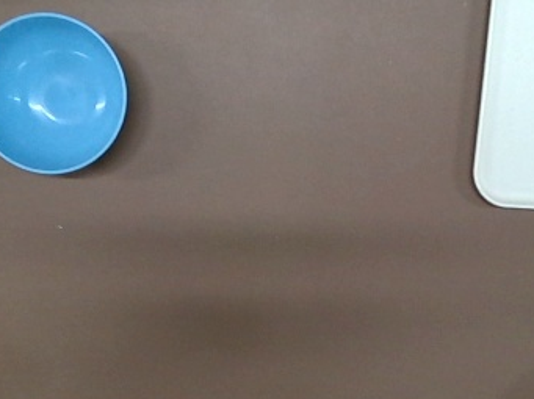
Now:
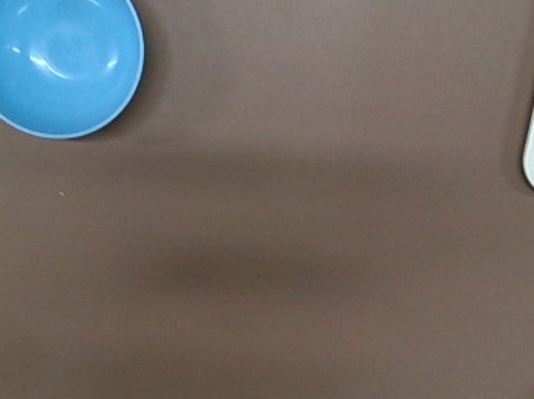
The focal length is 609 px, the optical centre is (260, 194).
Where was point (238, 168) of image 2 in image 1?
[217, 195]
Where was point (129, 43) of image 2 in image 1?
[114, 89]
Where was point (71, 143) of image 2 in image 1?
[67, 180]
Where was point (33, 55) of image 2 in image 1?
[32, 103]
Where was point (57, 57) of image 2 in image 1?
[52, 103]
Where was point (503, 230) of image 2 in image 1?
[462, 240]
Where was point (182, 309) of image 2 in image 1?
[172, 328]
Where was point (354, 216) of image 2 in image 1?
[324, 234]
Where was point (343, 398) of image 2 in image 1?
out of view
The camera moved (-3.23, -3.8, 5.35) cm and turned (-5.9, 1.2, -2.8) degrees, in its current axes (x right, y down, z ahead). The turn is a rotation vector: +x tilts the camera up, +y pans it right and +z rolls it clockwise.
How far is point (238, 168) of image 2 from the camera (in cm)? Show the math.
Same point in image 1: (217, 195)
Lens distortion: small
With the camera's turn undone = (217, 195) rotated by (5.9, -1.2, 2.8) degrees = (205, 130)
Disparity in y = 130 − 168 = -38 px
Pixels from centre = 130 − 194 = -64 px
Depth = (focal length × move down − pixels from centre × move ahead) / disparity = (609 × (-3.8) − (-64) × 5.35) / (-38) = (-2314.2 − (-342.4)) / (-38) = -1971.8 / (-38) = 51.9 cm
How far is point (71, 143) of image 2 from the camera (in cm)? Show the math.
Same point in image 1: (67, 180)
Lens distortion: small
With the camera's turn undone = (67, 180) rotated by (5.9, -1.2, 2.8) degrees = (54, 107)
Disparity in y = 107 − 143 = -36 px
Pixels from centre = 107 − 194 = -87 px
Depth = (focal length × move down − pixels from centre × move ahead) / disparity = (609 × (-3.8) − (-87) × 5.35) / (-36) = (-2314.2 − (-465.45)) / (-36) = -1848.75 / (-36) = 51.4 cm
